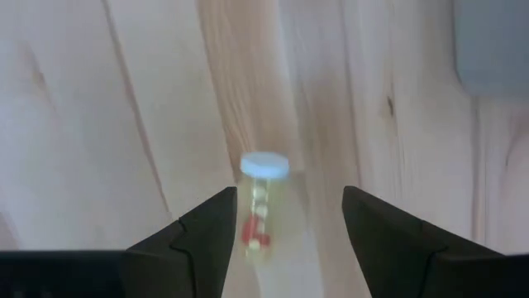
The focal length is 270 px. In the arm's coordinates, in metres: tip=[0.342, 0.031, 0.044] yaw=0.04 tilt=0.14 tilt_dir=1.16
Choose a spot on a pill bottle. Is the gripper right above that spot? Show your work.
Pill bottle: pixel (265, 169)
Spot straight below the gripper: (278, 163)
Error right in the picture ≈ -0.007 m
Error up in the picture ≈ -0.003 m
Picture right, in the arm's axes = (cos(yaw), sin(yaw)) = (cos(0.04), sin(0.04)) = (0.999, 0.040)
Picture up, in the arm's axes = (-sin(yaw), cos(yaw)) = (-0.040, 0.999)
Move = error right × picture right + error up × picture up = -0.007 × (0.999, 0.040) + (-0.003) × (-0.040, 0.999) = (-0.007, -0.003) m
New position = tip + move = (0.342, 0.031) + (-0.007, -0.003) = (0.335, 0.028) m
Distance to move = √((-0.007)² + (-0.003)²) = 0.008 m
Lined up (within 0.02 m)? 0.008 < 0.02, so yes
